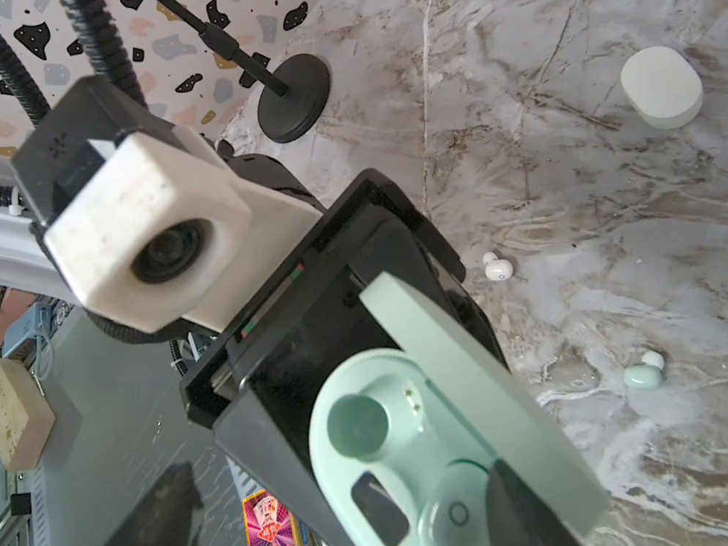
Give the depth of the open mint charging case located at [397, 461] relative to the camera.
12.4 centimetres
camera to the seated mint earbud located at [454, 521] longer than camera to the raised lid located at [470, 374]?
Yes
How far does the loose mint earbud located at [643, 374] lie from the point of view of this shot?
33.4 centimetres
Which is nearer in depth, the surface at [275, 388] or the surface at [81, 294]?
The surface at [81, 294]
